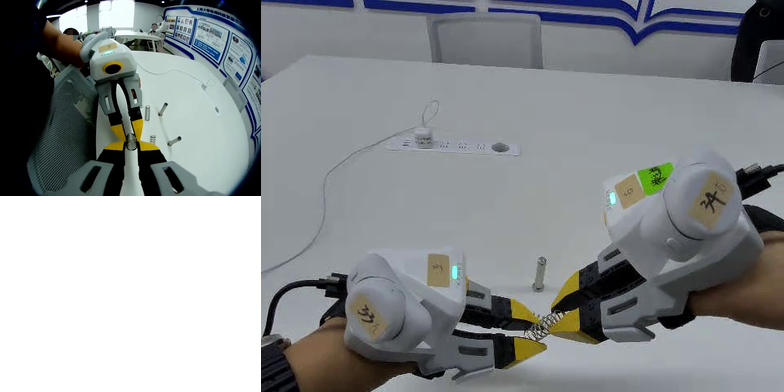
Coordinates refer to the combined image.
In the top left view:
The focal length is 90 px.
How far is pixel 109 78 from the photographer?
14.3cm

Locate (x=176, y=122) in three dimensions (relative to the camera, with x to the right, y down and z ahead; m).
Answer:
(0.155, 0.075, 0.264)

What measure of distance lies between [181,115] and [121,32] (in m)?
2.69

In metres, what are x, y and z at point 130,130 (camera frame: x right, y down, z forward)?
(-0.004, 0.086, 0.245)

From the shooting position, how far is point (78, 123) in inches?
8.22

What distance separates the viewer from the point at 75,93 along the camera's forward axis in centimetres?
22.3

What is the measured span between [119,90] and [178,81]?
32.5 cm

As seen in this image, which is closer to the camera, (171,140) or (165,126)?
(171,140)

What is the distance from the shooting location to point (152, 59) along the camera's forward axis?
57.6 cm

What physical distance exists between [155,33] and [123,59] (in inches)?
110.05

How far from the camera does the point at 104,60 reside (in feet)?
0.31

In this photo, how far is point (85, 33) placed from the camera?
8.404 feet

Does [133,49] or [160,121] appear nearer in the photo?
[160,121]

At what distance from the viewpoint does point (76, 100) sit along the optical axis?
22.5 cm

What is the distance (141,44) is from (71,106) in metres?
2.70

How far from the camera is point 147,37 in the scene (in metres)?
1.63

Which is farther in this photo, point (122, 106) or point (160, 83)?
point (160, 83)
